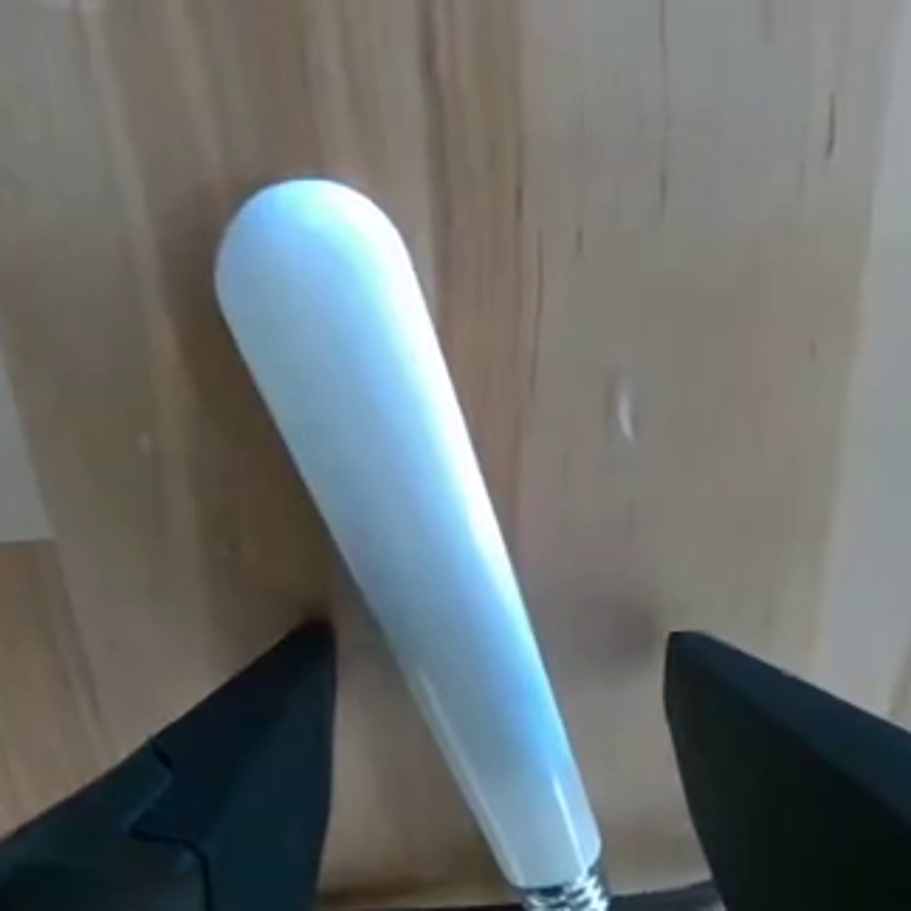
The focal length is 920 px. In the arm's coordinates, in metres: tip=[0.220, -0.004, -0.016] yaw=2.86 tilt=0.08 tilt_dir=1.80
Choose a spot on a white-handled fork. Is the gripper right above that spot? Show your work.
White-handled fork: pixel (396, 537)
Where the gripper would land: (525, 666)
Gap right in the picture ≈ -0.014 m
Gap up in the picture ≈ 0.024 m
Picture right, in the arm's axes = (cos(yaw), sin(yaw)) = (cos(2.86), sin(2.86)) = (-0.961, 0.278)
Picture up, in the arm's axes = (-sin(yaw), cos(yaw)) = (-0.278, -0.961)
Move = gap right * picture right + gap up * picture up = -0.014 * (-0.961, 0.278) + 0.024 * (-0.278, -0.961) = (0.007, -0.027) m
Goal = tip + move = (0.220, -0.004) + (0.007, -0.027) = (0.227, -0.031) m
Distance to move = sqrt(0.007^2 + (-0.027)^2) = 0.028 m
Lined up (within 0.02 m)? 0.028 >= 0.02, so no
